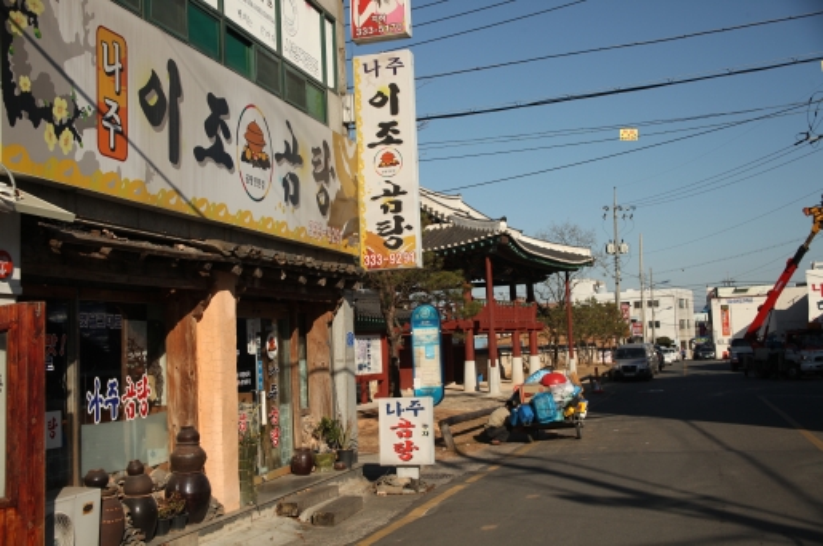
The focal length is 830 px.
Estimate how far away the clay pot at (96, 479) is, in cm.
811.7
